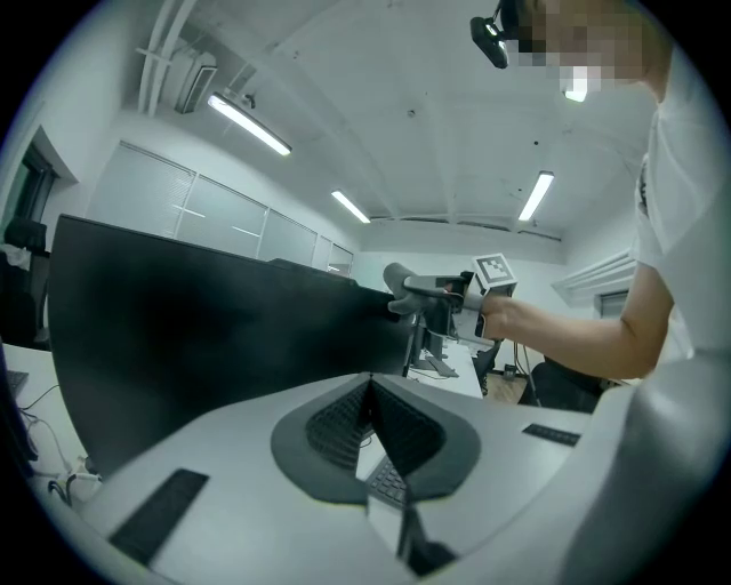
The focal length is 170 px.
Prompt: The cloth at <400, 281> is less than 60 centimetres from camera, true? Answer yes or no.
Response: Yes

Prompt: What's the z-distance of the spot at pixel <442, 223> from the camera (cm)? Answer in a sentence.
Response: It's about 406 centimetres away.

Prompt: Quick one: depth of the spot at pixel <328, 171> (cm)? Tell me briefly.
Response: Estimated at 314 centimetres.

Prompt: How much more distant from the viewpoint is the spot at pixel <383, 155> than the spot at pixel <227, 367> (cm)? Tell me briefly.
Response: 239 centimetres farther.

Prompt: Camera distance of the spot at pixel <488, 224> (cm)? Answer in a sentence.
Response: I'd estimate 355 centimetres.

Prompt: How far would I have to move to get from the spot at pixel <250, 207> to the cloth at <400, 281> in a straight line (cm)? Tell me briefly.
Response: Around 288 centimetres.

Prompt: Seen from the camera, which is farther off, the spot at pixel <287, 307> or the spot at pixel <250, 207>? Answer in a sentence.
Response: The more distant is the spot at pixel <250, 207>.

